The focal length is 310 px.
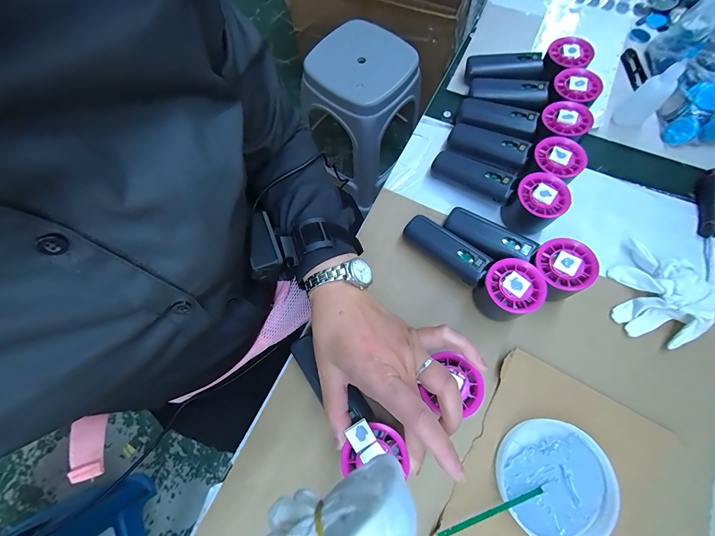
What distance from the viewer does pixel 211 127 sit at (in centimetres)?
19.4

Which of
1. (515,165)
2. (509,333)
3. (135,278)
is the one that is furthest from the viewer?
(515,165)

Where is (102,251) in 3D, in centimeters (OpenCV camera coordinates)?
(-13.5, -0.9, 16.5)

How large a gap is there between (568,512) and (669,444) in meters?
0.12

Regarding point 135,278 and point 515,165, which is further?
point 515,165

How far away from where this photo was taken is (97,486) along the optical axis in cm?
91.5

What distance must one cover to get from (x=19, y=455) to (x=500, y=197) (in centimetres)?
148.5

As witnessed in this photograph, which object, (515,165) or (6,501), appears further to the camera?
(6,501)

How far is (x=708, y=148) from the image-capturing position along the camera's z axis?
1.375 ft

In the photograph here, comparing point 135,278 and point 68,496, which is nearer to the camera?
point 135,278

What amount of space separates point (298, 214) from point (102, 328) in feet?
0.58

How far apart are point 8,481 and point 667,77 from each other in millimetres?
1747

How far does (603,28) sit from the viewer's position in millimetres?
529

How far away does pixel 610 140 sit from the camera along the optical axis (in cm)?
43.2

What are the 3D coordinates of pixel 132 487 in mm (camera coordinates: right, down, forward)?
(-662, 645, 917)

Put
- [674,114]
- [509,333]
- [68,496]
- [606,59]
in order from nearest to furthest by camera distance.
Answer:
[509,333] < [674,114] < [606,59] < [68,496]

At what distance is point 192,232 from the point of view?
0.19m

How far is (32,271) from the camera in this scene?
14.7 centimetres

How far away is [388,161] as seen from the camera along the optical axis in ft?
4.39

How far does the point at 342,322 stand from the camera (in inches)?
10.19

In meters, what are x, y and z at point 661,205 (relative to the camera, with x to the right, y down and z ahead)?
(0.389, -0.080, 0.399)

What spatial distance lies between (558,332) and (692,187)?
27.2 cm

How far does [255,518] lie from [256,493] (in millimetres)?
20
